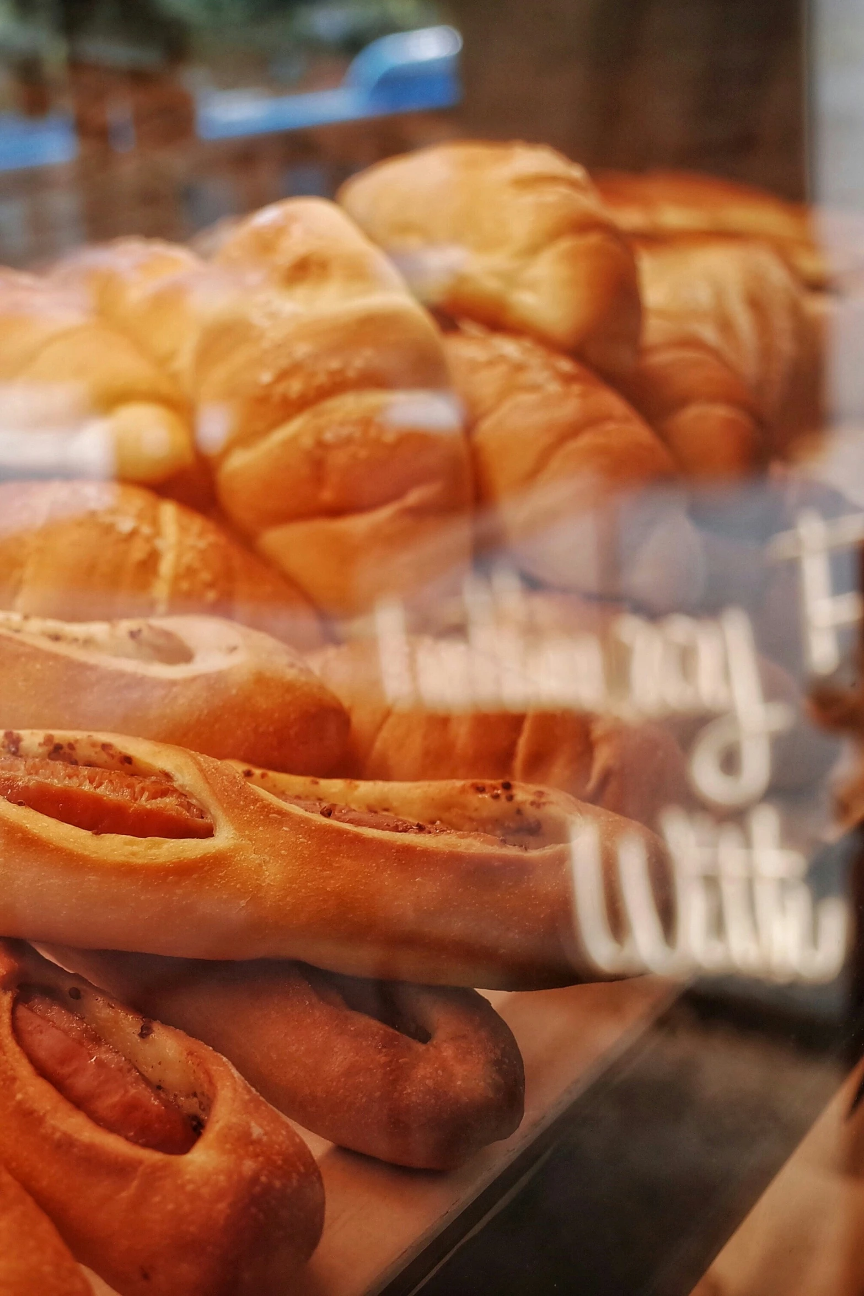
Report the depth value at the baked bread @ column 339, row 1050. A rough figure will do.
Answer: 43 centimeters
